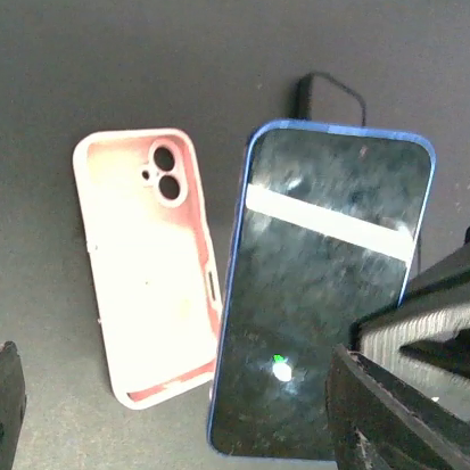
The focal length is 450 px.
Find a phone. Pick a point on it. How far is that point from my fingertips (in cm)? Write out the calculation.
Where the fingertips would meet: pixel (174, 375), depth: about 9.6 cm
Phone: pixel (334, 197), depth: about 16.6 cm
Forward = object depth - fingertip depth = 16.6 - 9.6 = 7.0 cm
Right of the fingertips: about 5.9 cm
Down from the fingertips: about -4.2 cm
Total distance = sqrt(forward^2 + right^2 + down^2) = sqrt(7.0^2 + 5.9^2 + (-4.2)^2) = 10.1 cm
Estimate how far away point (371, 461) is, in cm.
7.9
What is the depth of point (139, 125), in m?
0.267
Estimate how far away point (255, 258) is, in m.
0.172
